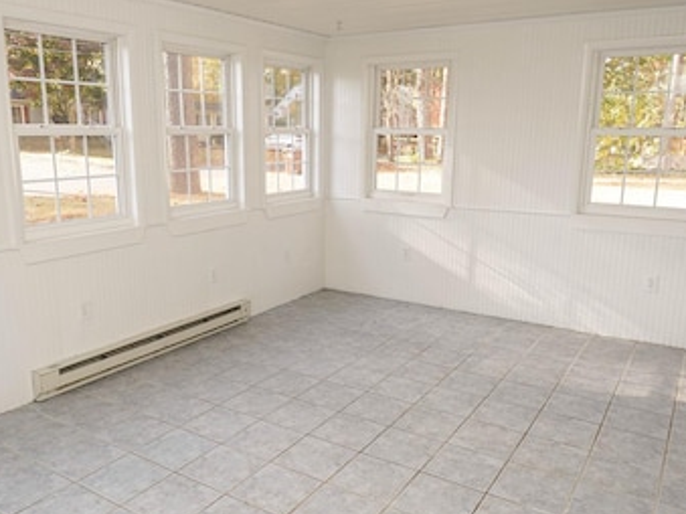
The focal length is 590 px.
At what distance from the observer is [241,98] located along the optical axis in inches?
190

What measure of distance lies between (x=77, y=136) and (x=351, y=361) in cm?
237

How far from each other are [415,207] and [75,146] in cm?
299

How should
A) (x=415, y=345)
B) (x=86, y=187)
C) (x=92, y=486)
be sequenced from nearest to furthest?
(x=92, y=486) → (x=86, y=187) → (x=415, y=345)

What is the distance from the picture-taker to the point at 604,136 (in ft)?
15.4

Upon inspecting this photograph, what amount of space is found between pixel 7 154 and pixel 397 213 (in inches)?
133

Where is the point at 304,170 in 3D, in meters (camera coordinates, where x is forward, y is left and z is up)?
(5.84, 0.39, 0.85)

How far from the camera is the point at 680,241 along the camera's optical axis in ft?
14.6

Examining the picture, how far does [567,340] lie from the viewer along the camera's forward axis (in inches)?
185

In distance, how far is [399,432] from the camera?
3.23 meters

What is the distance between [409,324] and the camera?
5.04 meters

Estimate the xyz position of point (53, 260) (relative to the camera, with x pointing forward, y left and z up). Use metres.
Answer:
(3.56, 1.78, -0.02)

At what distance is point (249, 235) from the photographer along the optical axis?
510 cm

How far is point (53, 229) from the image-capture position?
363 centimetres

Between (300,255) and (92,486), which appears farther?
(300,255)

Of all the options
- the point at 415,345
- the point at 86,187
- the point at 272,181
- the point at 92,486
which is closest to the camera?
the point at 92,486

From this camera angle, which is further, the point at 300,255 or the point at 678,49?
the point at 300,255

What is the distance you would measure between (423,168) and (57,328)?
3419 millimetres

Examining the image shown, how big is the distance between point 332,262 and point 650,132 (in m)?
3.07

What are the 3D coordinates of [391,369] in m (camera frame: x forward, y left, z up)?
(4.08, -0.33, -0.78)

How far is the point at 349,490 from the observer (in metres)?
2.68

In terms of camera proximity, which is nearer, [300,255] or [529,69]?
[529,69]

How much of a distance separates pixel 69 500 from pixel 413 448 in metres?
1.66
